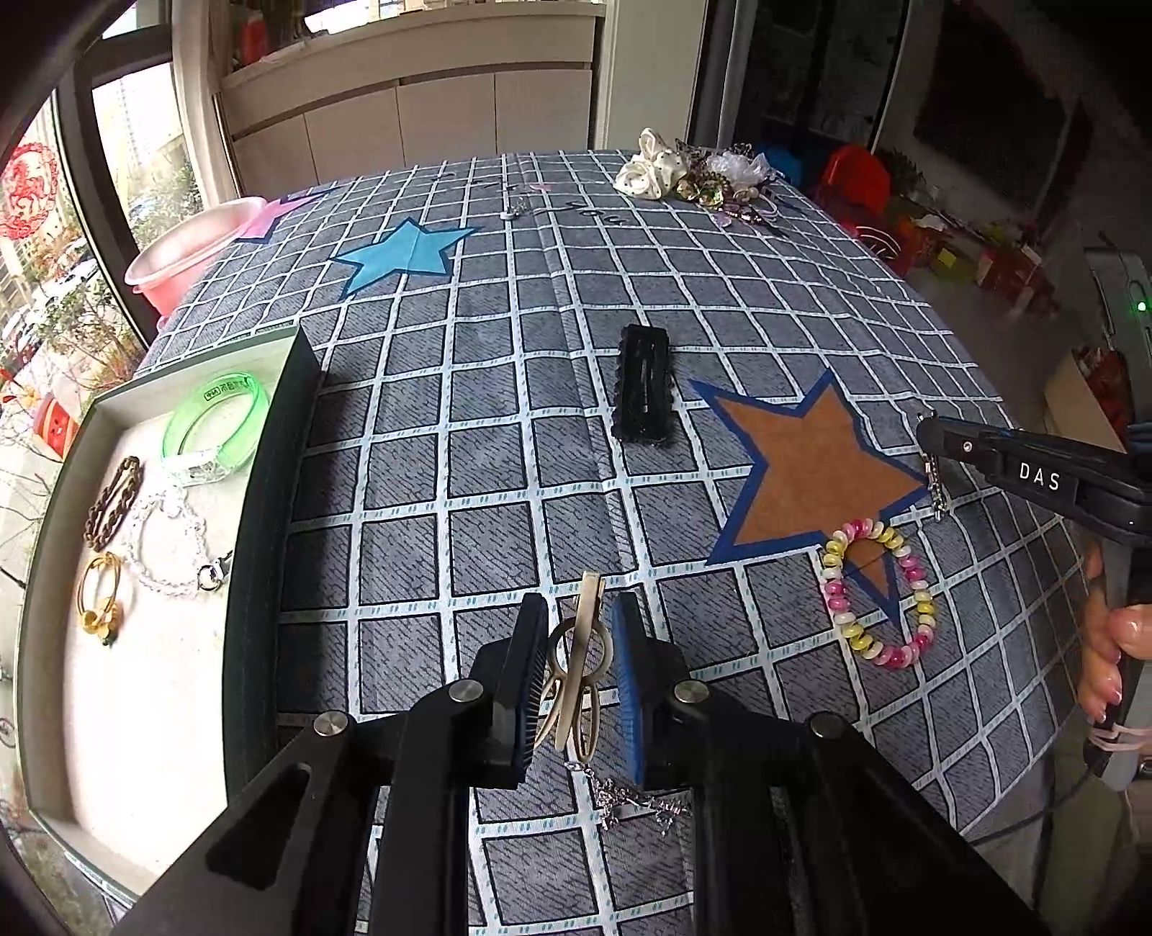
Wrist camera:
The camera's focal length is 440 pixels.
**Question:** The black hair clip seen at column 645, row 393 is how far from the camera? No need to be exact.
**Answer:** 8 in

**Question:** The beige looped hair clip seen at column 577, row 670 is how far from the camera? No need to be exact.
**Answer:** 5 in

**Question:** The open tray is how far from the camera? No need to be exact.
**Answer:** 6 in

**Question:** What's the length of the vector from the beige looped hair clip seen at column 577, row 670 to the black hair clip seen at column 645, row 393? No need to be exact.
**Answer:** 6 in

